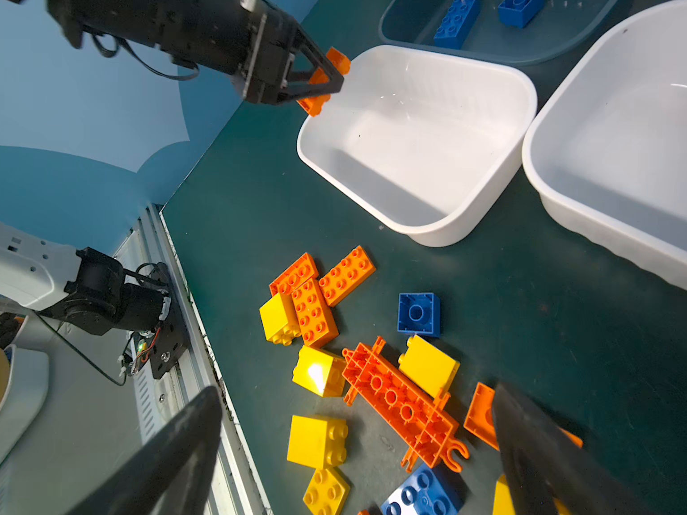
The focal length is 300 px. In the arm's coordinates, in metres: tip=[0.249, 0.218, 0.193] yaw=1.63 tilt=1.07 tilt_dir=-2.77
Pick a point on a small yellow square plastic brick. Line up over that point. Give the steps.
Small yellow square plastic brick: at (316, 442)
Spot straight below the gripper: (462, 407)
Error right in the image ~ -0.118 m
Error up in the image ~ -0.022 m
Image right, in the arm's axes = (cos(yaw), sin(yaw)) = (cos(1.63), sin(1.63)) = (-0.059, 0.998)
Image up, in the arm's axes = (-sin(yaw), cos(yaw)) = (-0.998, -0.059)
Move = error right * image right + error up * image up = -0.118 * (-0.059, 0.998) + (-0.022) * (-0.998, -0.059) = (0.029, -0.116) m
New position = tip + move = (0.249, 0.218) + (0.029, -0.116) = (0.278, 0.102) m
Length of the move = sqrt(0.029**2 + (-0.116)**2) = 0.120 m
Lined up to begin with (within 0.02 m)? 0.120 >= 0.02, so no
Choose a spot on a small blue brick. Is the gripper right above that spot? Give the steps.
Small blue brick: at (462, 14)
Spot straight below the gripper: (462, 407)
Error right in the image ~ 0.082 m
Error up in the image ~ 0.400 m
Image right, in the arm's axes = (cos(yaw), sin(yaw)) = (cos(1.63), sin(1.63)) = (-0.059, 0.998)
Image up, in the arm's axes = (-sin(yaw), cos(yaw)) = (-0.998, -0.059)
Move = error right * image right + error up * image up = 0.082 * (-0.059, 0.998) + 0.400 * (-0.998, -0.059) = (-0.404, 0.058) m
New position = tip + move = (0.249, 0.218) + (-0.404, 0.058) = (-0.155, 0.276) m
Length of the move = sqrt((-0.404)**2 + 0.058**2) = 0.408 m
Lined up (within 0.02 m)? 0.408 >= 0.02, so no
